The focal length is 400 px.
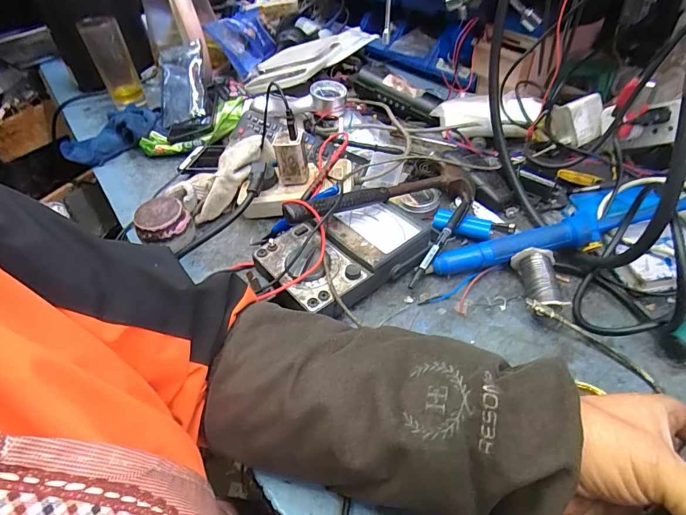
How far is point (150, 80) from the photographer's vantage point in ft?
2.82

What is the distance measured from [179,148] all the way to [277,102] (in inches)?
6.97

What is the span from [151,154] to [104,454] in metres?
0.59

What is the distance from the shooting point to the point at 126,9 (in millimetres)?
810

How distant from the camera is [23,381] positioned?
14.8cm

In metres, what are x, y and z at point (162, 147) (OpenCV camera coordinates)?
(-0.288, -0.176, 0.632)

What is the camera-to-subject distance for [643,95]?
1.480ft

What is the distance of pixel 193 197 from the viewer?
0.51m

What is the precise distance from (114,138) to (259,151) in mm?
312

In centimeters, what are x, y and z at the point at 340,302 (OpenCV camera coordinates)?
(-0.2, 4.3, 37.4)

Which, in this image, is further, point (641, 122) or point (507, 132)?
point (507, 132)

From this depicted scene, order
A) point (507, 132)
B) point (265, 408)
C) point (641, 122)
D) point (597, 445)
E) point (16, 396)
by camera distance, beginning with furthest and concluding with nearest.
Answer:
point (507, 132), point (641, 122), point (265, 408), point (597, 445), point (16, 396)

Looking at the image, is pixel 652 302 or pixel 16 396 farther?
pixel 652 302

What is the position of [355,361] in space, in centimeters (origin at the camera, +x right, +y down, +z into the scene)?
(0.8, 6.7, 25.6)

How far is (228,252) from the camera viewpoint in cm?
48.5

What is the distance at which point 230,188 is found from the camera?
0.52 meters

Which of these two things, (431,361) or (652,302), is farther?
(652,302)

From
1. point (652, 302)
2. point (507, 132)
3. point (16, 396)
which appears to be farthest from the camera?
point (507, 132)

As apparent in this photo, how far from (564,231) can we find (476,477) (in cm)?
29.1

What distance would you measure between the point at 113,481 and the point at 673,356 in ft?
1.44

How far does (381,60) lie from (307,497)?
0.82 meters

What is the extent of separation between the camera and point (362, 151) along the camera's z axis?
565 millimetres

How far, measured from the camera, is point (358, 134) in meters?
0.61
